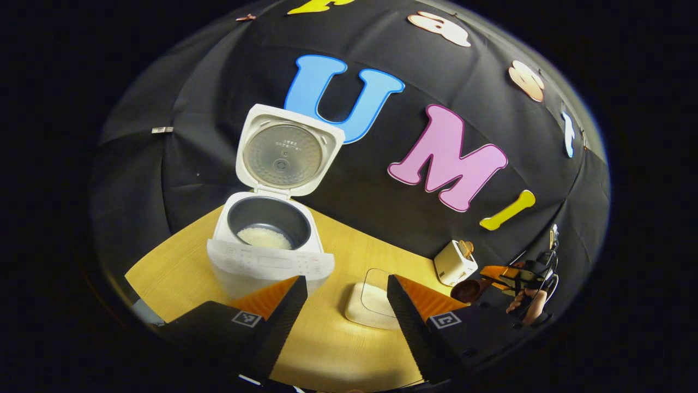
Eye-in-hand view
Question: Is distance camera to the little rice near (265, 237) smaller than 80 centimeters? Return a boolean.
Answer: true

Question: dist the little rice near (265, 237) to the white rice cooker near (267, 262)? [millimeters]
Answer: ~238 millimeters

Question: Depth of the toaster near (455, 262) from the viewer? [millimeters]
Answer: 615 millimeters, roughly.

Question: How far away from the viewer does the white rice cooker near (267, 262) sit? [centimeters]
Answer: I'd say 24 centimeters.

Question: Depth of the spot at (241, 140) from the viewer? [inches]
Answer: Approximately 13 inches.

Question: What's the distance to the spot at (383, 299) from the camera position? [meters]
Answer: Around 0.44 meters.

